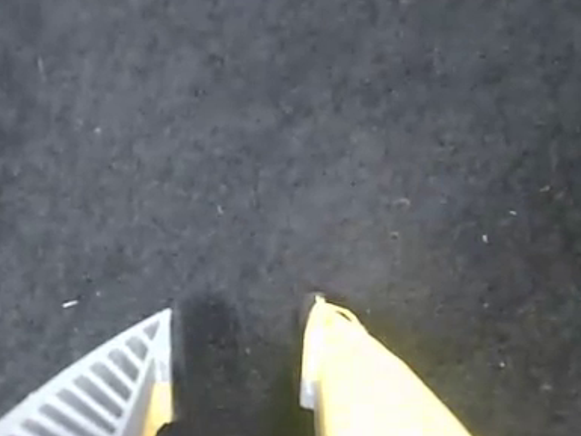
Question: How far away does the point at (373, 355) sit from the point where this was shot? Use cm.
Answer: 11

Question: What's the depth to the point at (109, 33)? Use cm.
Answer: 12

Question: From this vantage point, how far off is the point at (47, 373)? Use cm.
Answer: 12

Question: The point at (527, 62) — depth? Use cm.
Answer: 13

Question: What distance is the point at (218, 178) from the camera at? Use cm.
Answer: 12

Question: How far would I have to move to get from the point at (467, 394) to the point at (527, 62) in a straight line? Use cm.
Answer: 6

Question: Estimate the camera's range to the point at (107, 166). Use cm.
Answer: 12

